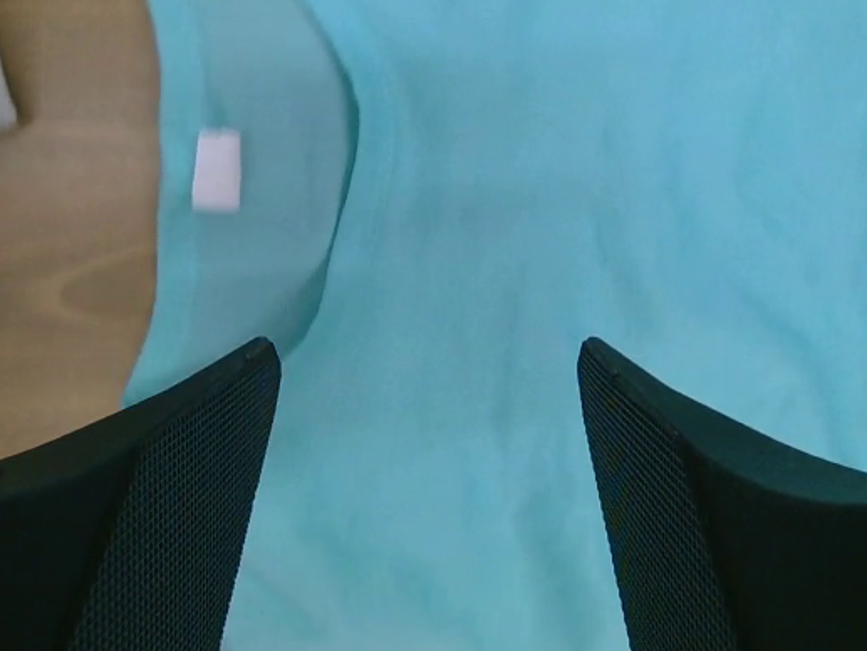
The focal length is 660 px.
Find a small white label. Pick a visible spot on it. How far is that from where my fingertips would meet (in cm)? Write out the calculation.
Where the fingertips would meet: at (423, 352), depth: about 14.9 cm
Small white label: at (217, 171), depth: about 22.0 cm
Forward = object depth - fingertip depth = 22.0 - 14.9 = 7.1 cm
Right of the fingertips: about -7.3 cm
Down from the fingertips: about -5.2 cm
Straight-line distance = sqrt(forward^2 + right^2 + down^2) = sqrt(7.1^2 + (-7.3)^2 + (-5.2)^2) = 11.4 cm
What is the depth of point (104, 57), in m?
0.20
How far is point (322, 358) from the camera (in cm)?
24.2
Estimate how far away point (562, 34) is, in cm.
24.1
